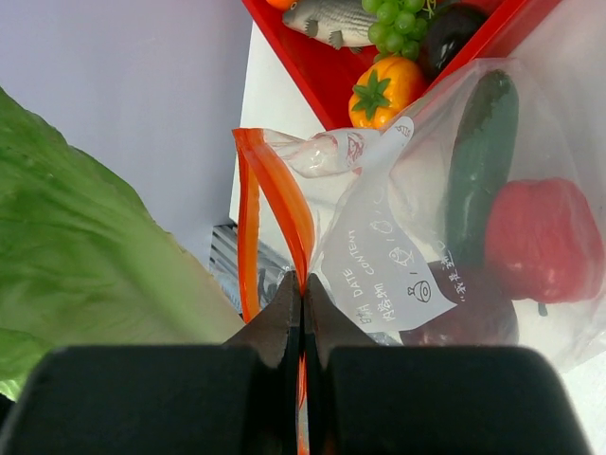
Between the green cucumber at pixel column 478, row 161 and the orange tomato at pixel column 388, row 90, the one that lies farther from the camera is the orange tomato.
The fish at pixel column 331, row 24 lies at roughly 41 cm from the camera.
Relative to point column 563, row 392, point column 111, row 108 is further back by 52 cm.
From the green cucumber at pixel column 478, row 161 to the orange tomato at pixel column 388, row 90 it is 11 cm.
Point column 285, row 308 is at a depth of 10 cm.
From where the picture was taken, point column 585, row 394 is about 31 cm away.
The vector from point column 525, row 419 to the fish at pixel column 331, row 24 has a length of 46 cm.
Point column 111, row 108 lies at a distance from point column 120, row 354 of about 61 cm.
